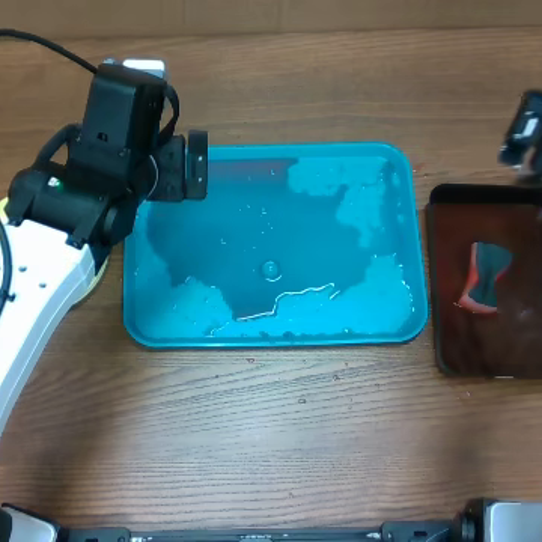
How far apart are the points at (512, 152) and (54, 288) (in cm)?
41.4
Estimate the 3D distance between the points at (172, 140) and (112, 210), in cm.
17.4
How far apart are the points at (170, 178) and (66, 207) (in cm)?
19.4
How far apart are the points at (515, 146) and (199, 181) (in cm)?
29.1
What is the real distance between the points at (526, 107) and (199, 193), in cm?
30.6
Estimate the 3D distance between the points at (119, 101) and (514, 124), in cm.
34.3
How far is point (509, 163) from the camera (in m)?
0.608
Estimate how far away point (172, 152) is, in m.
0.659
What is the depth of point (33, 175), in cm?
50.4
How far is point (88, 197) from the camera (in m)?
0.496
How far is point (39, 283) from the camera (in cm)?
46.5
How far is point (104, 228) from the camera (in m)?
0.510
